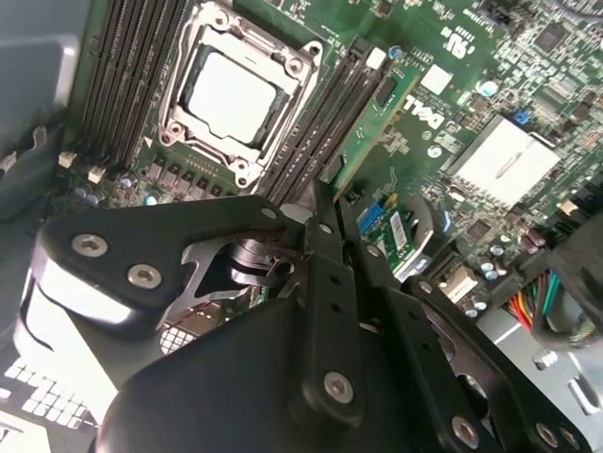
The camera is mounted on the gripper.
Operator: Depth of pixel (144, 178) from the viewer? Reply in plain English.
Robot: The camera sees pixel (144, 178) at a depth of 0.258 metres.
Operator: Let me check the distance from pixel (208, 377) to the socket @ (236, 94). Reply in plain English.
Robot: The actual distance between pixel (208, 377) and the socket @ (236, 94) is close to 0.184 metres.
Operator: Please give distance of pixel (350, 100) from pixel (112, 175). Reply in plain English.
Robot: Straight-line distance, pixel (350, 100) to pixel (112, 175): 0.162 metres.
